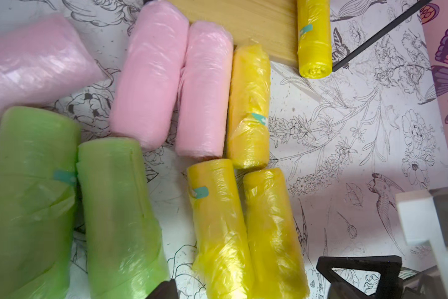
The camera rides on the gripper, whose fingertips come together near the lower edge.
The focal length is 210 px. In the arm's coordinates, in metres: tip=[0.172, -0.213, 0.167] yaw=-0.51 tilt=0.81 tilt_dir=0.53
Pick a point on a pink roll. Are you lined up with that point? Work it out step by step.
Pink roll: pixel (148, 83)
Going straight down, the gripper lands at: (187, 251)
Offset right in the picture ≈ -0.054 m
Offset up in the picture ≈ 0.151 m
Picture right, in the arm's axes = (cos(yaw), sin(yaw)) = (cos(-0.51), sin(-0.51)) = (0.873, -0.488)
Picture up, in the arm's axes = (-sin(yaw), cos(yaw)) = (0.488, 0.873)
Move = offset right × picture right + offset up × picture up = -0.054 × (0.873, -0.488) + 0.151 × (0.488, 0.873) = (0.027, 0.158) m
Goal = tip + move = (0.172, -0.213) + (0.027, 0.158) = (0.199, -0.055) m
Distance to move = √(0.027² + 0.158²) = 0.160 m
Lined up (within 0.02 m)? 0.160 ≥ 0.02, so no
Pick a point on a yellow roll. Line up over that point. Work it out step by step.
Yellow roll: pixel (282, 282)
Going straight down, the gripper lands at: (187, 251)
Offset right in the picture ≈ 0.089 m
Offset up in the picture ≈ -0.029 m
Picture right, in the arm's axes = (cos(yaw), sin(yaw)) = (cos(-0.51), sin(-0.51)) = (0.873, -0.488)
Picture up, in the arm's axes = (-sin(yaw), cos(yaw)) = (0.488, 0.873)
Move = offset right × picture right + offset up × picture up = 0.089 × (0.873, -0.488) + (-0.029) × (0.488, 0.873) = (0.064, -0.069) m
Goal = tip + move = (0.172, -0.213) + (0.064, -0.069) = (0.236, -0.282) m
Distance to move = √(0.064² + (-0.069)²) = 0.094 m
Already lined up (within 0.02 m)? 0.094 ≥ 0.02, so no
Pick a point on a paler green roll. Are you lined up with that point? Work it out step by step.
Paler green roll: pixel (127, 268)
Going straight down, the gripper lands at: (187, 251)
Offset right in the picture ≈ -0.054 m
Offset up in the picture ≈ -0.004 m
Picture right, in the arm's axes = (cos(yaw), sin(yaw)) = (cos(-0.51), sin(-0.51)) = (0.873, -0.488)
Picture up, in the arm's axes = (-sin(yaw), cos(yaw)) = (0.488, 0.873)
Move = offset right × picture right + offset up × picture up = -0.054 × (0.873, -0.488) + (-0.004) × (0.488, 0.873) = (-0.049, 0.023) m
Goal = tip + move = (0.172, -0.213) + (-0.049, 0.023) = (0.123, -0.190) m
Distance to move = √((-0.049)² + 0.023²) = 0.054 m
Lined up (within 0.02 m)? 0.054 ≥ 0.02, so no
